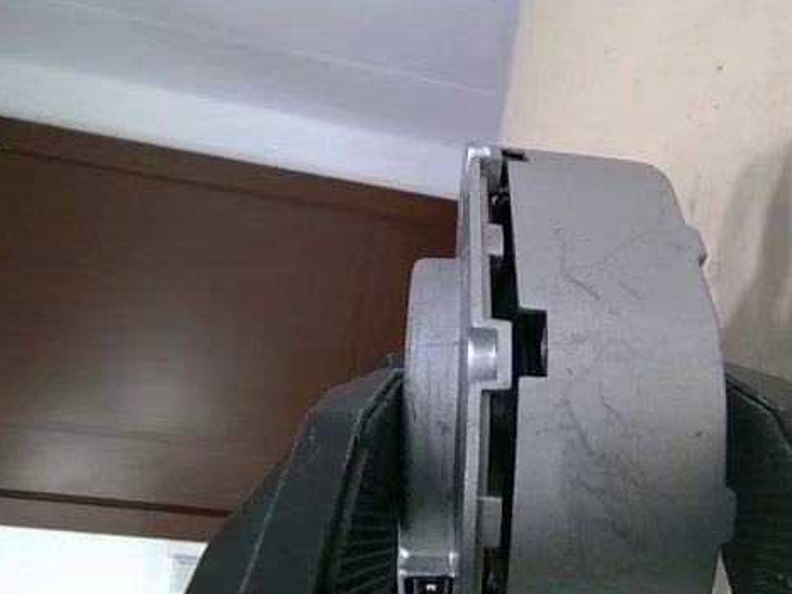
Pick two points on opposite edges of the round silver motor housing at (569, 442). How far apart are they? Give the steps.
Real size ≈ 4.0 cm
Edge pixels: (406, 437), (723, 447)
Size in pixels = √((723 - 406)² + (447 - 437)²) = 317 px
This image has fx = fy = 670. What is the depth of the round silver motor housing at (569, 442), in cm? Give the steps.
Depth = focal length · real size / size in pixels = 670 · 4.0 / 317 = 8.5 cm
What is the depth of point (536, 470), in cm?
7.9
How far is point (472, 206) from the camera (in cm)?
10.0
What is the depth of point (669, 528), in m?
0.080
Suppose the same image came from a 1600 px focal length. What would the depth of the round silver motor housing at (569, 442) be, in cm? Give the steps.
Depth = focal length · real size / size in pixels = 1600 · 4.0 / 317 = 20.2 cm
